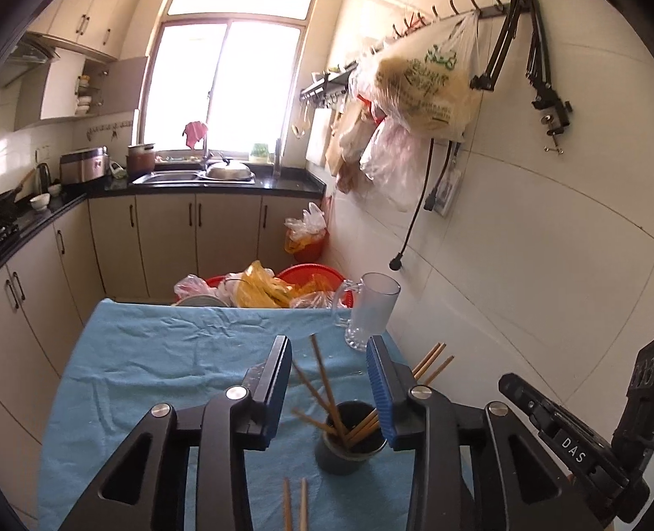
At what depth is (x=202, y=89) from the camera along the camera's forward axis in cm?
142.0

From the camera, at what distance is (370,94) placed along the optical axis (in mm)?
500

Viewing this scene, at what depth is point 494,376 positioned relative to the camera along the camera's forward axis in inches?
16.03

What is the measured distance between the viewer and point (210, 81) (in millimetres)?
1405

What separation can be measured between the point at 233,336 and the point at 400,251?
20.55 inches

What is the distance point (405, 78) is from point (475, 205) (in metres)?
0.301

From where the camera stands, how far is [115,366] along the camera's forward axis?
0.331m

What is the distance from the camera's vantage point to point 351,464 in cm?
25.3

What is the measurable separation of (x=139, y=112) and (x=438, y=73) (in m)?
1.992

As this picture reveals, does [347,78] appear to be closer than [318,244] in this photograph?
Yes

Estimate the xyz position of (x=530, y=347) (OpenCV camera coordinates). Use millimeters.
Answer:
(362, 141, 339)

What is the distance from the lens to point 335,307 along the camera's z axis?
0.529 meters

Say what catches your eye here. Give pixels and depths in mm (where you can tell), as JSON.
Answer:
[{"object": "clear glass mug", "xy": [372, 309]}, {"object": "dark cup", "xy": [348, 443], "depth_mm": 263}, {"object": "blue cloth", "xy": [162, 358], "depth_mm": 389}]

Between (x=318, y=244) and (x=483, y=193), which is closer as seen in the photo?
(x=483, y=193)

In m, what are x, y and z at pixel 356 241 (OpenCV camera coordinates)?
(0.117, -0.095, 1.048)

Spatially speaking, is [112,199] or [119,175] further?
[119,175]

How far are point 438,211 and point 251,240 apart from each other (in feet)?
3.659

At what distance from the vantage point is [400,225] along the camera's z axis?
76.0 centimetres
